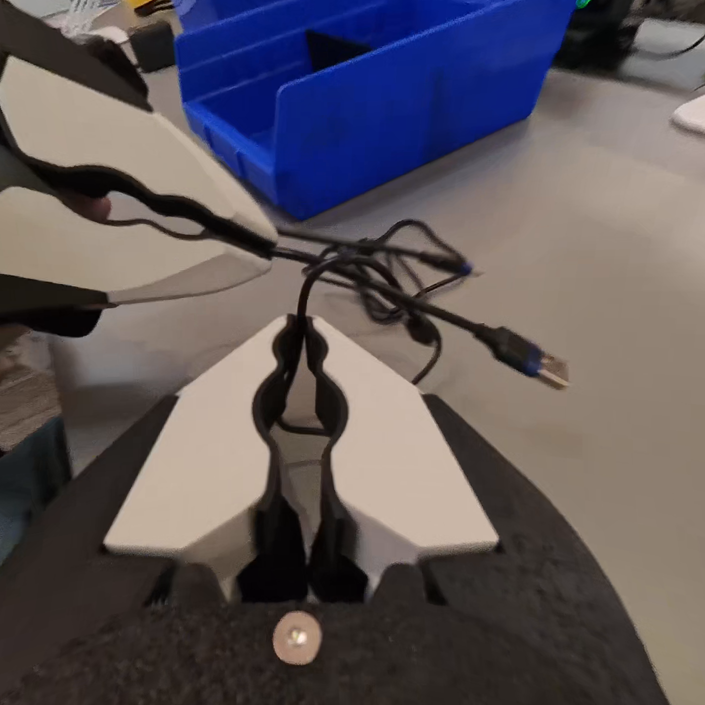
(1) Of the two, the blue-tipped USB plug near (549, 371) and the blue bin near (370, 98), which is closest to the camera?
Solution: blue-tipped USB plug
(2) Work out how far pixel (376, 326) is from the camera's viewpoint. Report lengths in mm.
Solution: 257
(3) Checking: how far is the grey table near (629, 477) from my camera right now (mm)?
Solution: 193
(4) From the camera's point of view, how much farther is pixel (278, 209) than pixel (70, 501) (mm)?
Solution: 288
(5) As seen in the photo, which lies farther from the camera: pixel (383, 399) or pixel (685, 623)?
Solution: pixel (685, 623)
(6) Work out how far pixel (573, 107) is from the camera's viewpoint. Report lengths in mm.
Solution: 430
